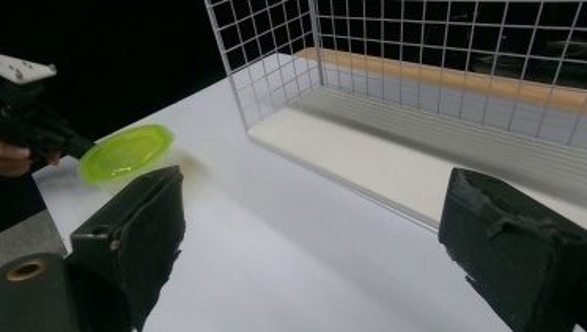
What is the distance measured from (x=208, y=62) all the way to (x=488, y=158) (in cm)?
114.1

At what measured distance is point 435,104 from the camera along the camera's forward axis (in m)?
0.463

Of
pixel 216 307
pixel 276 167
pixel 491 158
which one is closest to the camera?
pixel 216 307

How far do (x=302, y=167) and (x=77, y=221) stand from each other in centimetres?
27.3

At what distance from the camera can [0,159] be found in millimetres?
398

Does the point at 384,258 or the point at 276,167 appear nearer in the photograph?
the point at 384,258

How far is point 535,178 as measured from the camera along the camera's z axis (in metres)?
0.308

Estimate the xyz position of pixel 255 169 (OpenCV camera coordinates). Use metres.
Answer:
(-0.046, 0.004, 0.414)

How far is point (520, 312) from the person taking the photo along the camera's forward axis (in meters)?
0.068

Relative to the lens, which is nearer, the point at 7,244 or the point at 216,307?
the point at 216,307

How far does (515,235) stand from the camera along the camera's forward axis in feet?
0.227

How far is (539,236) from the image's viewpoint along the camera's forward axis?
64 mm

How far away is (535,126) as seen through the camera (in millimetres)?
388

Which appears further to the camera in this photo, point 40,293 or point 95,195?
point 95,195

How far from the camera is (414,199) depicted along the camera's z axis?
31.4 centimetres

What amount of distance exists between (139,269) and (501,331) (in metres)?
0.247

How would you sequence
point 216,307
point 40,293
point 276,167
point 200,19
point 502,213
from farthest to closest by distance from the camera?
point 200,19 → point 276,167 → point 216,307 → point 502,213 → point 40,293

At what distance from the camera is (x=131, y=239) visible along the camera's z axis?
0.213ft

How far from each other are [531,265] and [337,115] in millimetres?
397

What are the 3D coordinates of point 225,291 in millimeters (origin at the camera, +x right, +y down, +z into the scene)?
(-57, 105, 282)

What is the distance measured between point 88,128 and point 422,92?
3.402 ft

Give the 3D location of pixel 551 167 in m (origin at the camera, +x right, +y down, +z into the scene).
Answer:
(0.232, 0.001, 0.316)
